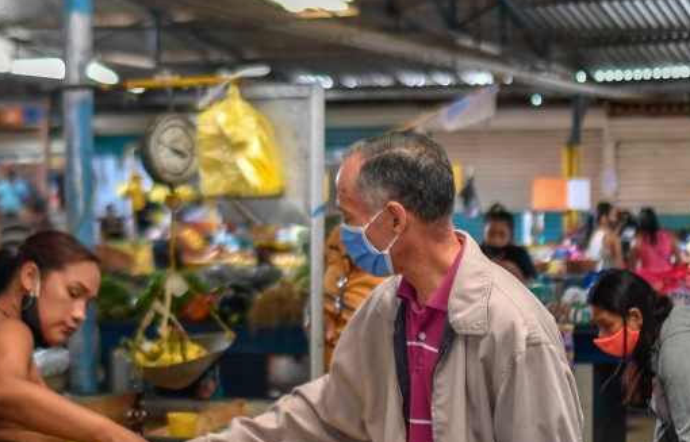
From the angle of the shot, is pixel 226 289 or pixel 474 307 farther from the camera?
pixel 226 289

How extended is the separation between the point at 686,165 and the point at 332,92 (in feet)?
20.3

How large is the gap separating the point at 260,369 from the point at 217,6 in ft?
8.01

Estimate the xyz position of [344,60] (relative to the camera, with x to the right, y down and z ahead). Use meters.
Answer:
(-0.01, -2.51, 20.94)

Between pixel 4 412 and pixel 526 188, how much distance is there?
67.3 ft

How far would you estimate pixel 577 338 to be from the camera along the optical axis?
25.4ft

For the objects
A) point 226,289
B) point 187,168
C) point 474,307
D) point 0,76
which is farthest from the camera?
point 0,76

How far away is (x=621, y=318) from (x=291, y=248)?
1197 centimetres

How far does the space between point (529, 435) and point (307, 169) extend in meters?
2.46

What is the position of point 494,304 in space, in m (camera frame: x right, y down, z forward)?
(0.31, 0.17, 2.75)

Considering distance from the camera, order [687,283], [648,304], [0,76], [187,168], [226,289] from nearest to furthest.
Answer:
[648,304]
[187,168]
[687,283]
[226,289]
[0,76]

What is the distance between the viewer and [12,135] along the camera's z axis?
80.9 feet

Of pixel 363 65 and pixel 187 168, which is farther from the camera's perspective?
pixel 363 65

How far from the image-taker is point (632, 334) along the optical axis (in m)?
4.39

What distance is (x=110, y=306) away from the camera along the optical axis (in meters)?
9.00

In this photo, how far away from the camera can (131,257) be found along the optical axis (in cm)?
1402

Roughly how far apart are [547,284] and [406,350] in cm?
396

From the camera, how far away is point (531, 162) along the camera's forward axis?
2367 centimetres

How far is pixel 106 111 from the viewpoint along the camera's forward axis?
989 inches

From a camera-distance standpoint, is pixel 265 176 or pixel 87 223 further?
pixel 87 223

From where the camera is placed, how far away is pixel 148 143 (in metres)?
5.22

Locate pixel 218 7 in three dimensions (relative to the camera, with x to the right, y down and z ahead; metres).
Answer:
(-0.84, -1.41, 8.95)

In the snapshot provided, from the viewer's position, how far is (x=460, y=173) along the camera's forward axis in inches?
791
